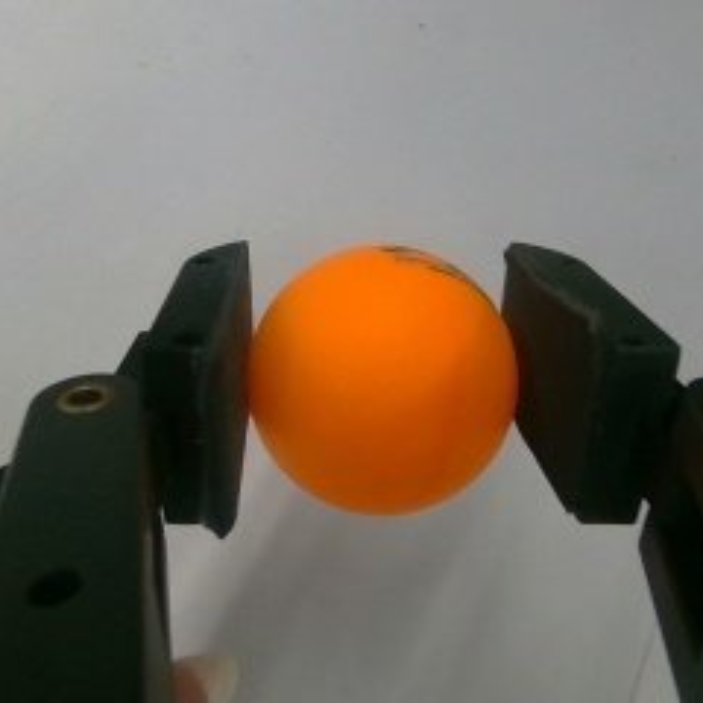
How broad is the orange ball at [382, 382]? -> ~3.9cm
